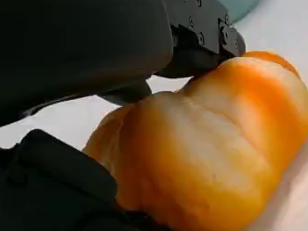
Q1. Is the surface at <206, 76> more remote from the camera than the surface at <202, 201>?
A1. Yes.

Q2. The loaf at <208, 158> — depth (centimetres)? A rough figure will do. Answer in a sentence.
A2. In camera coordinates, the loaf at <208, 158> has a depth of 11 centimeters.

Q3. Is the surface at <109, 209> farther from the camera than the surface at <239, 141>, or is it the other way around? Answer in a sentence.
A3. Looking at the surface at <109, 209> and the surface at <239, 141>, the one further back is the surface at <239, 141>.

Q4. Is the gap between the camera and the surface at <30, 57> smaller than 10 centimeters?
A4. Yes.

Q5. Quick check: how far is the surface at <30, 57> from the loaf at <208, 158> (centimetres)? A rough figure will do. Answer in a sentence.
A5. In the real scene, the surface at <30, 57> and the loaf at <208, 158> are separated by 7 centimeters, point to point.

